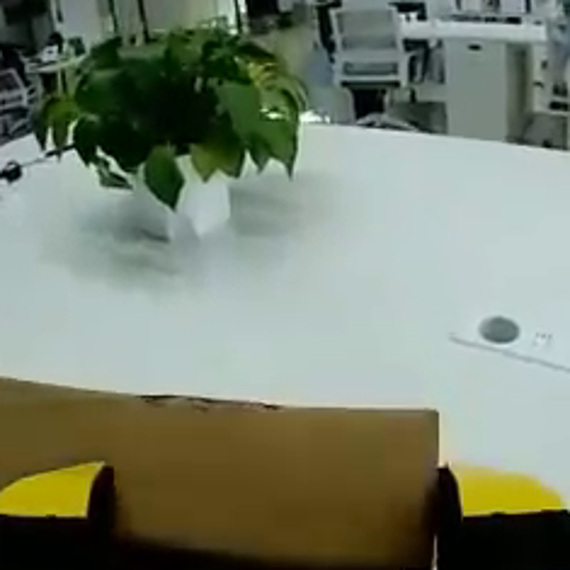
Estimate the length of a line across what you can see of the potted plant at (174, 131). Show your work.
Physical span ≈ 25.2 cm
Opposite edges: (128, 187), (249, 42)
Span in pixels = √((249 − 128)² + (187 − 42)²) = 189 px
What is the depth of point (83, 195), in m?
0.97
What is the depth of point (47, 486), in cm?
9.2
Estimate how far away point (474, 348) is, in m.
0.44
